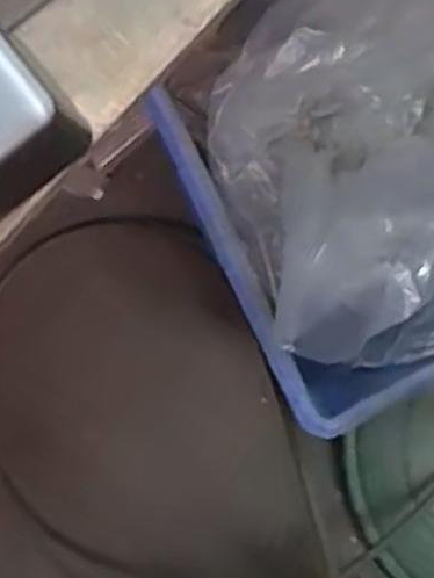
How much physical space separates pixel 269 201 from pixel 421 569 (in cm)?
48.5

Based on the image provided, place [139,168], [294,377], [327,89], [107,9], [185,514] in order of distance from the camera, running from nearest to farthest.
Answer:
[107,9] → [294,377] → [327,89] → [139,168] → [185,514]

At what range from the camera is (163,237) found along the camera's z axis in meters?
1.014

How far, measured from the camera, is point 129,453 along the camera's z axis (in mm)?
1137

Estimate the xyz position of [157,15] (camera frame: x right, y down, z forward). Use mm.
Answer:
(-22, -100, 286)

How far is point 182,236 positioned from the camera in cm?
100.4

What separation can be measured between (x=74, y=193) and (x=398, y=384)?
479mm

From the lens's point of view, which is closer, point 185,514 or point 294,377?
point 294,377

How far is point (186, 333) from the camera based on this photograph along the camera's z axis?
3.402 ft

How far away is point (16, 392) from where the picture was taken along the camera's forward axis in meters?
1.143

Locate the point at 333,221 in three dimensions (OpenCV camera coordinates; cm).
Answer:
(10.6, -6.2, 73.0)

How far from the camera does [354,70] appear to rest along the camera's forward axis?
2.430 ft

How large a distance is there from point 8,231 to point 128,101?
0.063 meters

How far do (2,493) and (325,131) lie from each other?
63.8cm

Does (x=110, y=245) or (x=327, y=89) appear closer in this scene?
(x=327, y=89)

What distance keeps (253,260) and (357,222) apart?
0.106m

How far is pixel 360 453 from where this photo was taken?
93.3 centimetres

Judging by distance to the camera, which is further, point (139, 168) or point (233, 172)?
point (139, 168)

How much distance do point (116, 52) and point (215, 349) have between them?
2.466 feet

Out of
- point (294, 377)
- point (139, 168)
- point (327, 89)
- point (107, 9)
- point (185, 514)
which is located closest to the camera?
point (107, 9)

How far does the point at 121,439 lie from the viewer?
114.4cm

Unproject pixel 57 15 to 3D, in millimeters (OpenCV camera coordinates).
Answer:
(-59, -100, 289)

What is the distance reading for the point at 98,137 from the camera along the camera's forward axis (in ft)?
0.950
